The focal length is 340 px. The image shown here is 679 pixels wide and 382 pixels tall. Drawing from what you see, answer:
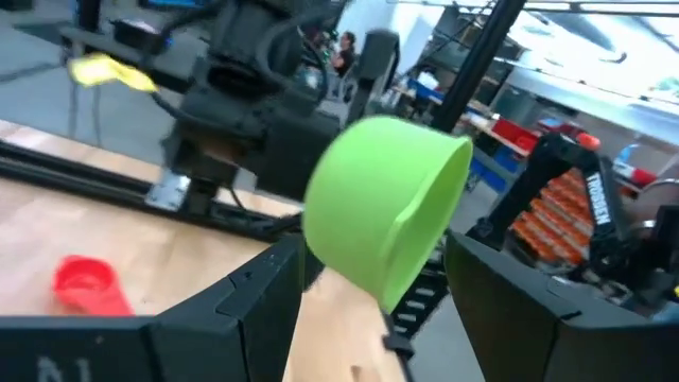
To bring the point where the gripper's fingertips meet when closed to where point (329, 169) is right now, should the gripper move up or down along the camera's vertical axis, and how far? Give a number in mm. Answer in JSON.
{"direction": "up", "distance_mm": 29}

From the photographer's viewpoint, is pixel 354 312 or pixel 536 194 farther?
pixel 536 194

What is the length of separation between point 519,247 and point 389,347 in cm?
362.6

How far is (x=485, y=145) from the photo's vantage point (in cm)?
458.2

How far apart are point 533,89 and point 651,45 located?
1.35 meters

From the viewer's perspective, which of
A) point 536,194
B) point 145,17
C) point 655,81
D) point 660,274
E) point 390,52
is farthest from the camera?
point 655,81

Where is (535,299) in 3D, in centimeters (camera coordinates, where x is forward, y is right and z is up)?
(6.4, 3.6, -2.0)

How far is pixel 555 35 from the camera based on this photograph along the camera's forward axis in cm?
458.7

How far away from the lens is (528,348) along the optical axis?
0.216ft

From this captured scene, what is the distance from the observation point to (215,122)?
9.06 inches

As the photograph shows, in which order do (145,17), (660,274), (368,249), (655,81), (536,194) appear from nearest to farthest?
1. (368,249)
2. (660,274)
3. (536,194)
4. (145,17)
5. (655,81)

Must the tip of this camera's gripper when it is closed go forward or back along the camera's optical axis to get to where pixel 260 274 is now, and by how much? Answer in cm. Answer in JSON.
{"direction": "back", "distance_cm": 3.3}

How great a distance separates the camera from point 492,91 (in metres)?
5.41

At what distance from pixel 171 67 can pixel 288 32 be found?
0.81 m

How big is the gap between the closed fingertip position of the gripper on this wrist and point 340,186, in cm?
3.7

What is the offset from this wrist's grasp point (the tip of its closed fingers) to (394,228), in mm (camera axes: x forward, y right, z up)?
(13, 8, 7)

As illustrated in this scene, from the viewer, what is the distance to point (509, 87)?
5.28 meters

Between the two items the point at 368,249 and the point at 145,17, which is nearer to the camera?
the point at 368,249

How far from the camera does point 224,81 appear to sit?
0.817 ft

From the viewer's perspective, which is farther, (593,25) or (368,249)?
(593,25)

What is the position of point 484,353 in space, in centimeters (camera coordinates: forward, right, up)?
(8.3, 3.4, -3.9)

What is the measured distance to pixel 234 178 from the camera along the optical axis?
2.035ft

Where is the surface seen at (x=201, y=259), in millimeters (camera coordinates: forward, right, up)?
(557, -230, -106)

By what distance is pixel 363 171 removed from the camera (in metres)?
0.13

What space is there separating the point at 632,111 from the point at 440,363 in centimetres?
437.2

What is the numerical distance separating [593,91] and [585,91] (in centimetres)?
10.0

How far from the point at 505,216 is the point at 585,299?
0.78 meters
